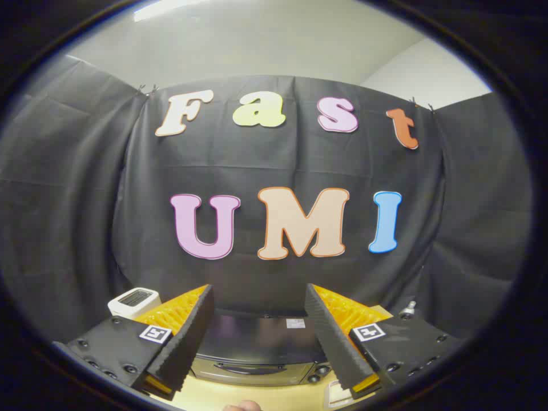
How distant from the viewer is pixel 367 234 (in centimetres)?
69.6

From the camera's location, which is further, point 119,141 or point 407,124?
point 407,124

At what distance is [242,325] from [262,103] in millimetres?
943

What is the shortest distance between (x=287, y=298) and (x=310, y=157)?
64.6cm

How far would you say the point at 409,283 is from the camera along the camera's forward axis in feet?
2.338

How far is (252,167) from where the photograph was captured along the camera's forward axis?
682mm

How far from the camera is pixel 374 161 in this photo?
2.352 ft

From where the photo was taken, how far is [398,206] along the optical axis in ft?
2.325

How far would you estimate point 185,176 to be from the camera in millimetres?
678

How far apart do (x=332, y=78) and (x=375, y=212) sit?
34.82 inches

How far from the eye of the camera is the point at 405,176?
2.370 ft

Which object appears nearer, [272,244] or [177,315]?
[177,315]

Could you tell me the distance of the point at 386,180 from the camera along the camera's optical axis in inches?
28.13

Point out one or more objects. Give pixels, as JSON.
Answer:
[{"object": "light wooden table", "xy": [214, 397]}, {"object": "toaster oven", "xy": [260, 354]}]

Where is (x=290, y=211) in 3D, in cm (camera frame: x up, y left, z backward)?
(-2.4, -6.0, -66.7)

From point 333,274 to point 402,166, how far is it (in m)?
0.657

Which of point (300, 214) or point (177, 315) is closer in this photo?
point (177, 315)

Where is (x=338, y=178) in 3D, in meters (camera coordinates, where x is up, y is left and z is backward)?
(0.123, -0.252, -0.699)
